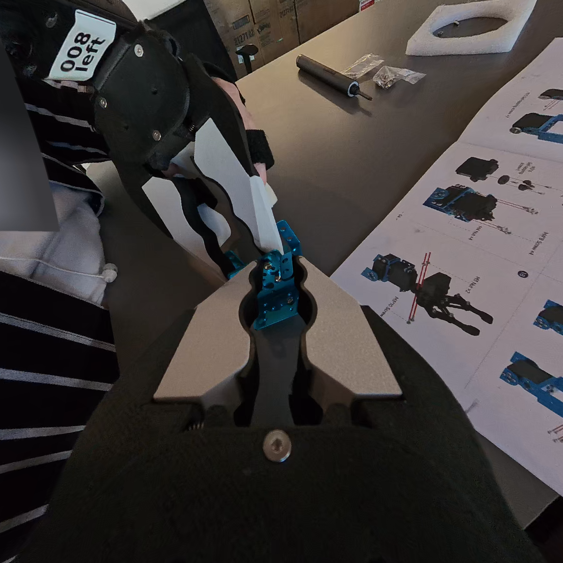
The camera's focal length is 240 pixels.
Q: Give the 3D distance separating the point at (305, 25) and the point at (420, 363). Measure in centimetres. Format: JSON
A: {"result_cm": 323.2}
Q: Could you estimate how far the point at (376, 286) is from the camera? Measure in centimetres. Format: JSON
A: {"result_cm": 16.9}
Q: 4.4 centimeters — is the point at (386, 332) closer than that to the camera? Format: JSON
A: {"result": false}
Q: Camera distance of the point at (336, 163)? Measure in centimetres. Format: JSON
A: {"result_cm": 24.6}
Q: Work out how far the point at (420, 363) is from the camera's viewpoint. Measure in centimetres. Format: JSON
A: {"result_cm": 7.2}
Q: hey which is further back, the point at (260, 356) or the point at (305, 25)
Format: JSON
A: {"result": "point at (305, 25)"}
Q: The point at (260, 356) is how far from the point at (376, 286)? Measure in centimetres. Format: JSON
A: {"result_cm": 9.6}
Q: How far is the point at (48, 392) from where the picture was taken? Measure in centimetres. Format: JSON
A: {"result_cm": 16.9}
